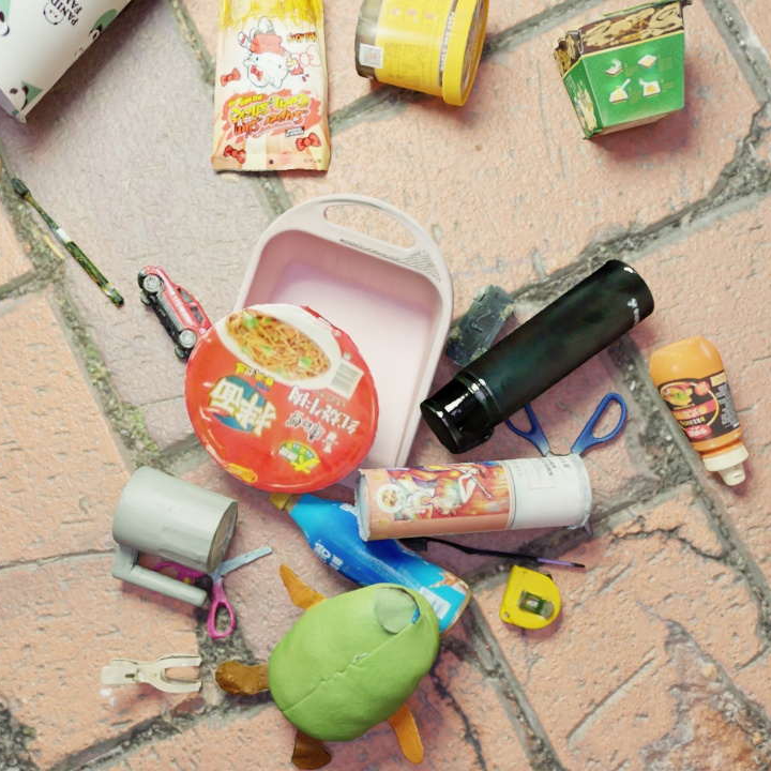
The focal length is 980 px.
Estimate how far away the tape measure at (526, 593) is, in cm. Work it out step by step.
Edges: (541, 572), (524, 629)
Real size ≈ 5.9 cm
Size in the image = √((541 − 524)² + (629 − 572)²) = 59 px
Distance = focal length × real size / size in the image = 980 × 5.9 / 59 = 98.0 cm
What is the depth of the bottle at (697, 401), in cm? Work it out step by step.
Edges: (674, 342), (744, 482)
Real size ≈ 15.3 cm
Size in the image = √((744 − 674)² + (482 − 342)²) = 157 px
Distance = focal length × real size / size in the image = 980 × 15.3 / 157 = 95.5 cm
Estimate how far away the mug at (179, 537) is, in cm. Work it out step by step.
Edges: (114, 512), (226, 552)
Real size ≈ 12.1 cm
Size in the image = √((226 − 114)² + (552 − 512)²) = 119 px
Distance = focal length × real size / size in the image = 980 × 12.1 / 119 = 99.6 cm
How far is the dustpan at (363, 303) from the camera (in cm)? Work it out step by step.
Edges: (363, 196), (363, 467)
Real size ≈ 26.7 cm
Size in the image = 467 − 196 = 271 px
Distance = focal length × real size / size in the image = 980 × 26.7 / 271 = 96.6 cm
